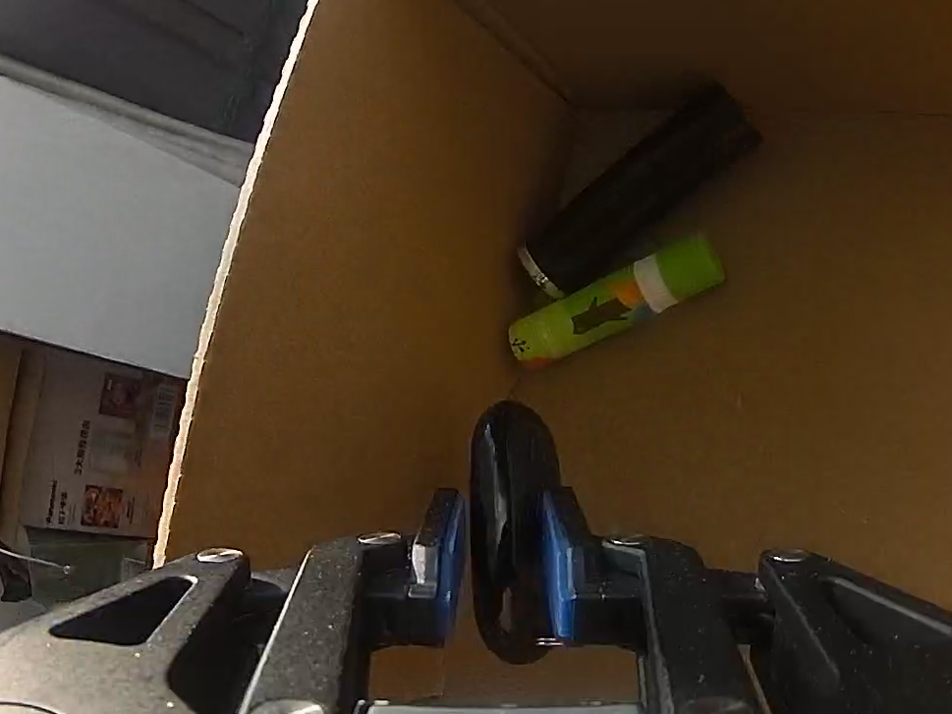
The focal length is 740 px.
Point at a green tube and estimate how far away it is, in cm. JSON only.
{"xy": [681, 269], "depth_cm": 18.9}
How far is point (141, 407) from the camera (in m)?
1.06
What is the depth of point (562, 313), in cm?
20.5
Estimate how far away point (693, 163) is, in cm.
19.0
